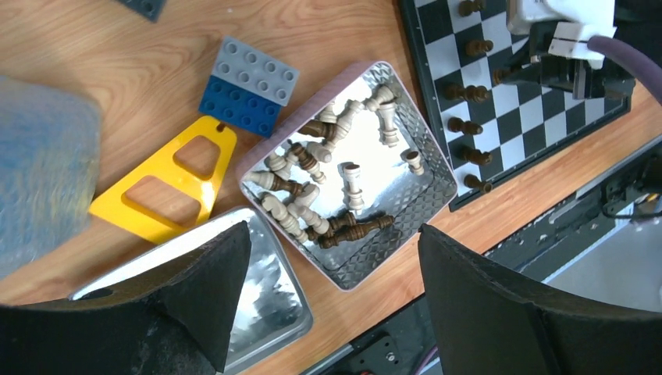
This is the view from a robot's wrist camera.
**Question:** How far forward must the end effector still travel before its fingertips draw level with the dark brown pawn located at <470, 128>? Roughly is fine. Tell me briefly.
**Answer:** 185 millimetres along the approach axis.

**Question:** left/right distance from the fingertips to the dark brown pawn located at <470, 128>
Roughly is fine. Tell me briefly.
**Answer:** Around 136 millimetres to the right.

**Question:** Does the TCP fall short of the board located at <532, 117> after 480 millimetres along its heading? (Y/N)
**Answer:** N

